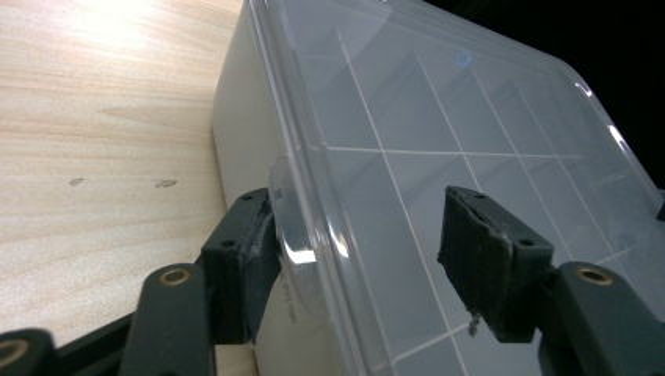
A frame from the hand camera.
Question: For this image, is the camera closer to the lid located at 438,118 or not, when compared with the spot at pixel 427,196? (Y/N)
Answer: N.

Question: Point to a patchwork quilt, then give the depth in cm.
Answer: Not in the image.

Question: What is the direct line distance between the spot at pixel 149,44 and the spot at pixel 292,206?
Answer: 16.0 cm.

